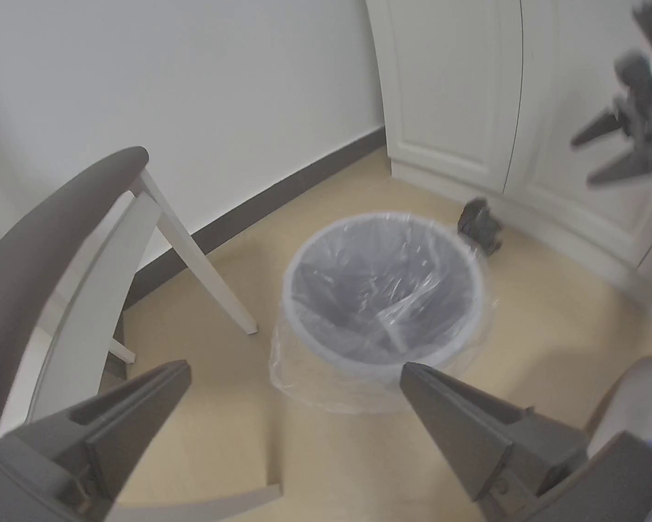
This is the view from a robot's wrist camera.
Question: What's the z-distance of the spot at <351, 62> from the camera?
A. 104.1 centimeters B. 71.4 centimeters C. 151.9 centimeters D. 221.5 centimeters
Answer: B.

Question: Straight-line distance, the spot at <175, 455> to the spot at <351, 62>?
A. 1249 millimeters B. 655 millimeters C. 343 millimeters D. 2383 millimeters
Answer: A.

